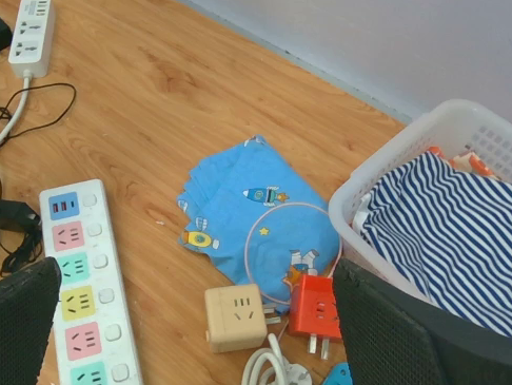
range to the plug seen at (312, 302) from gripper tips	33.6 centimetres
